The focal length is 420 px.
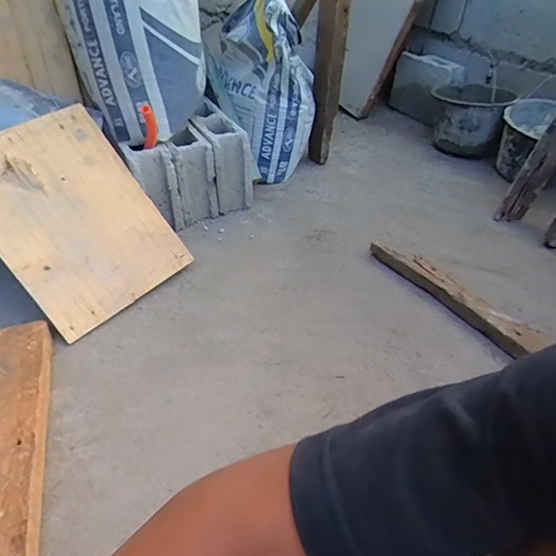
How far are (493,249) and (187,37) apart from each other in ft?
2.900

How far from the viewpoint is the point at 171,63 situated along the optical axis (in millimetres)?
888

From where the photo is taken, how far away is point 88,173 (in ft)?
2.850

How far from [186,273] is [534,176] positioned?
3.034ft

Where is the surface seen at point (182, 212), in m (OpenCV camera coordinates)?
(-0.234, -0.161, 1.040)

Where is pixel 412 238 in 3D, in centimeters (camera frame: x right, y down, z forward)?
(34.4, -10.3, 108.5)

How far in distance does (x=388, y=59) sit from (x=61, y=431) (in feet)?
4.999

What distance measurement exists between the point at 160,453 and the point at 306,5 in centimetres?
129.0

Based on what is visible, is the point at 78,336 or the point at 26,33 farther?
the point at 26,33

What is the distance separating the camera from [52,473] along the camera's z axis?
616 millimetres

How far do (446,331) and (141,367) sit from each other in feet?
1.970

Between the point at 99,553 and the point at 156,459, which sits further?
the point at 156,459

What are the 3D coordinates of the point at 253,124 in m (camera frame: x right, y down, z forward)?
(-0.067, -0.420, 1.157)

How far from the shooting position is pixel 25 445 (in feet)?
1.971

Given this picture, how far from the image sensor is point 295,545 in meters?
0.201

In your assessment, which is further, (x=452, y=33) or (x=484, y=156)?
(x=452, y=33)

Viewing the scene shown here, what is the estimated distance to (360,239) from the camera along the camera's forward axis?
1077 mm

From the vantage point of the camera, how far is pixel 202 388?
0.727m

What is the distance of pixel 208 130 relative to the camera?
3.404 feet

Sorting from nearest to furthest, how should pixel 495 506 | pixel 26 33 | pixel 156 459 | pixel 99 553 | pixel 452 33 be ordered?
pixel 495 506 → pixel 99 553 → pixel 156 459 → pixel 26 33 → pixel 452 33

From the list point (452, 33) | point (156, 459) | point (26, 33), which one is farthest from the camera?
point (452, 33)

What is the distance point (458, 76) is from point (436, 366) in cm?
119.1

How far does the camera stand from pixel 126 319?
83.7cm
